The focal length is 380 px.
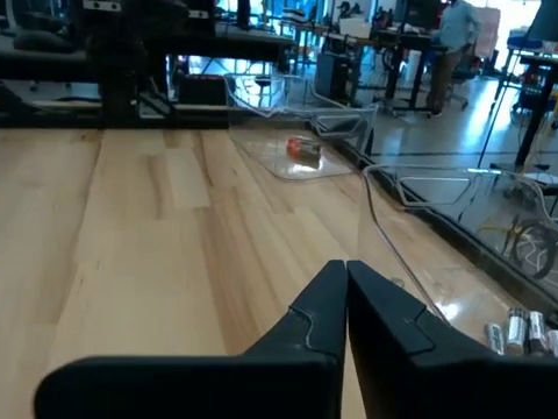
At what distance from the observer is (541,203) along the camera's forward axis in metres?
0.32

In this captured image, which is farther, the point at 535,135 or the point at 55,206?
the point at 535,135

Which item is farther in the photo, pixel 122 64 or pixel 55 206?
pixel 122 64

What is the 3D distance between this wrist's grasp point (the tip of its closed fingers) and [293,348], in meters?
0.05

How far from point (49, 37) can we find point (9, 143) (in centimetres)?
49.0

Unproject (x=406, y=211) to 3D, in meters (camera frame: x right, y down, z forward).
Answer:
(0.169, 0.002, 0.491)

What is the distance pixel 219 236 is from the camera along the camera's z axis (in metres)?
0.40

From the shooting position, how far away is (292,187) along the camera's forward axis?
0.52 m

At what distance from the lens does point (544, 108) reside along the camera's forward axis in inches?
113.99

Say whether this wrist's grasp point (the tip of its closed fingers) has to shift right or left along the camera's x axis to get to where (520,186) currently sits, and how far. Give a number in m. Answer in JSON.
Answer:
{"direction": "right", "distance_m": 0.206}

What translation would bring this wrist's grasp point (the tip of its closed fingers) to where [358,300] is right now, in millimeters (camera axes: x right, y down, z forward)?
(0, 1, -24)

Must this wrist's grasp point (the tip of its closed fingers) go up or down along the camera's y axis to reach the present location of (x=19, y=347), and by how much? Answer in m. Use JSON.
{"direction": "down", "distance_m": 0.072}

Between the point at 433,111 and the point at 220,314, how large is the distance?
5000 millimetres

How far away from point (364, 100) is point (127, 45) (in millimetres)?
4548

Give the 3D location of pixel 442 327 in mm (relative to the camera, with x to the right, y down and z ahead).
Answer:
(29, 21, 65)

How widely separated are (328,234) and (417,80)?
4.72 m

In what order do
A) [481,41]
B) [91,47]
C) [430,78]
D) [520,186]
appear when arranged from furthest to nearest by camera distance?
1. [430,78]
2. [481,41]
3. [91,47]
4. [520,186]

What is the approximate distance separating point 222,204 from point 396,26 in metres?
4.76

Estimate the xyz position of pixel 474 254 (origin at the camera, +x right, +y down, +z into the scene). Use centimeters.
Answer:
(21.2, 4.9, 39.4)

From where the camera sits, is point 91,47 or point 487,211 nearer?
point 487,211

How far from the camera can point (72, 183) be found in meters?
0.48

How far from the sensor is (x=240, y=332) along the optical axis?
287 mm

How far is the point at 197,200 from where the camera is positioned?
1.530 ft

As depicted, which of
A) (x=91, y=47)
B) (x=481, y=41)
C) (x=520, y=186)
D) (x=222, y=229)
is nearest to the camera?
(x=520, y=186)

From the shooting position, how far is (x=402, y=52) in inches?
178.03

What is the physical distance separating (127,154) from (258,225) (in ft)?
0.89

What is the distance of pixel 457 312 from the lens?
0.32 metres
